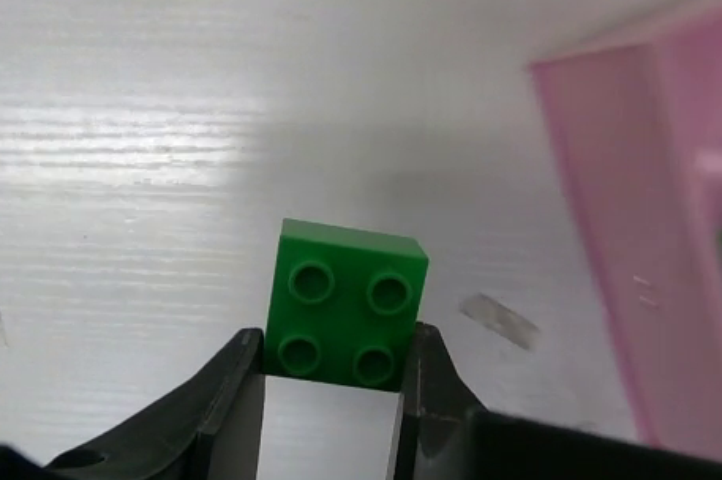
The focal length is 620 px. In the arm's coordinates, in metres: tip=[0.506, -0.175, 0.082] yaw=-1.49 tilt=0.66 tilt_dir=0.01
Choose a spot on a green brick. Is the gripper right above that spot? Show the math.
Green brick: at (346, 289)
Spot straight below the gripper: (298, 348)
Error right in the picture ~ 0.010 m
Error up in the picture ~ 0.019 m
Picture right, in the arm's axes = (cos(yaw), sin(yaw)) = (cos(-1.49), sin(-1.49)) = (0.081, -0.997)
Picture up, in the arm's axes = (-sin(yaw), cos(yaw)) = (0.997, 0.081)
Move = error right * picture right + error up * picture up = 0.010 * (0.081, -0.997) + 0.019 * (0.997, 0.081) = (0.020, -0.008) m
Target = tip + move = (0.506, -0.175) + (0.020, -0.008) = (0.526, -0.183) m
Distance to move = sqrt(0.020**2 + (-0.008)**2) = 0.022 m
Lined up (within 0.02 m)? 0.022 >= 0.02, so no
